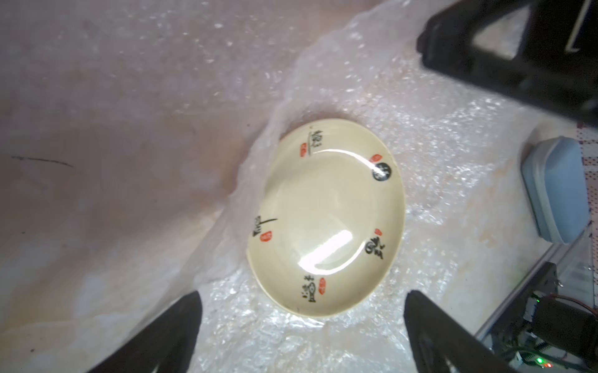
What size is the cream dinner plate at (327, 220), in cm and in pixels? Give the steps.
Physical size ≈ 15.4 cm
Edge pixels: (302, 316), (358, 124)
Size in pixels = √((358 − 302)² + (316 − 124)²) = 200 px
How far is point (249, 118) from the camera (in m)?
0.15
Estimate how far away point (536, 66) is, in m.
0.07
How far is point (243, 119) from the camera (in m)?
0.15
